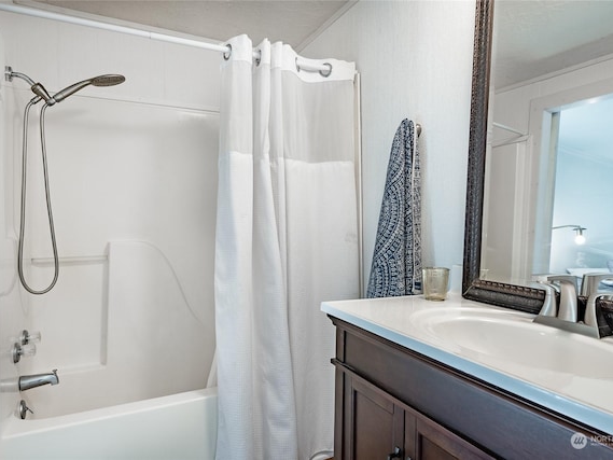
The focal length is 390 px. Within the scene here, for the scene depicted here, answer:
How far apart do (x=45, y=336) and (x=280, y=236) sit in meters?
1.32

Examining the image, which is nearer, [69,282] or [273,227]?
[273,227]

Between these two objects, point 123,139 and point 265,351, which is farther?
point 123,139

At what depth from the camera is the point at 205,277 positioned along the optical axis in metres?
2.28

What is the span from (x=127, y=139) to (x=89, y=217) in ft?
1.51

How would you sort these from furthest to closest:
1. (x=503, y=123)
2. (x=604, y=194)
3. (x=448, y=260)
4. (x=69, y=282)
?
(x=69, y=282) > (x=448, y=260) > (x=503, y=123) > (x=604, y=194)

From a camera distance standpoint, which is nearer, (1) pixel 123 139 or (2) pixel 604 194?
(2) pixel 604 194

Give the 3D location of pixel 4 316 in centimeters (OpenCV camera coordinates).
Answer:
(-104, 30, 134)

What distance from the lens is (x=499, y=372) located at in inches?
24.7

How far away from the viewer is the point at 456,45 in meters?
1.36

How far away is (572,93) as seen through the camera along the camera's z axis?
1034 mm

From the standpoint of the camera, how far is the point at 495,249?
3.94 feet

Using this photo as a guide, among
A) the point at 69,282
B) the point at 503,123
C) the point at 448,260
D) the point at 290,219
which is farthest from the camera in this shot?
the point at 69,282

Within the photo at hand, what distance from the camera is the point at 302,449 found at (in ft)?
5.61

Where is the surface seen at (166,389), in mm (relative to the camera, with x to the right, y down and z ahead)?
(-760, 864, 2102)

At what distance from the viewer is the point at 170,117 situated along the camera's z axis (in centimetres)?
221

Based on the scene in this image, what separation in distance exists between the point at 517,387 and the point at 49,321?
2.13 meters

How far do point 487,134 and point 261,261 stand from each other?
3.17 feet

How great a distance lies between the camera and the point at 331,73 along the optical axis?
1.81 metres

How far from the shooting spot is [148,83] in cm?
219

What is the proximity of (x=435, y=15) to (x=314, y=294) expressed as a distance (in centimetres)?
121

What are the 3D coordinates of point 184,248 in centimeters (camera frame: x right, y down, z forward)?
(-70, 11, 224)

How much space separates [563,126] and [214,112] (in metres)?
1.82
